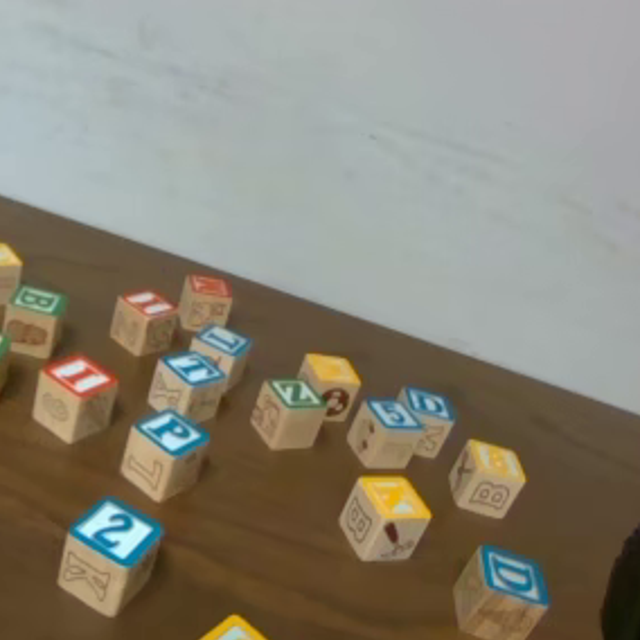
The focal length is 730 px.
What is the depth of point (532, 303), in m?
0.58
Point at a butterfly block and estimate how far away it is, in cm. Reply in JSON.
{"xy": [499, 593], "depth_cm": 33.1}
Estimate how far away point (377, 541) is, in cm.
36.2
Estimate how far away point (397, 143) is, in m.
0.55
